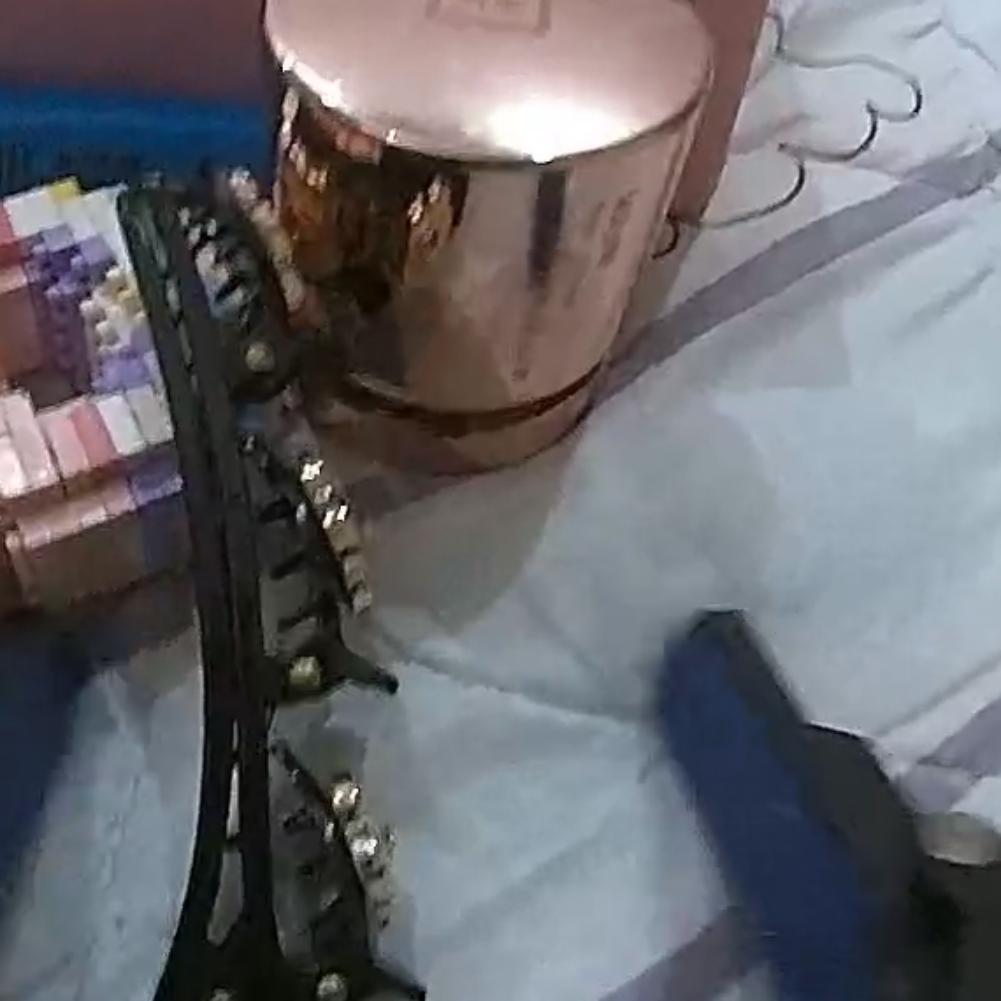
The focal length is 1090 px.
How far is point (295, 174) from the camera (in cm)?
10.7
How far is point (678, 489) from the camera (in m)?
0.127
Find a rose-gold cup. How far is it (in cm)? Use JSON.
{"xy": [494, 85], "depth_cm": 9.9}
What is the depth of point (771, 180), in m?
0.157
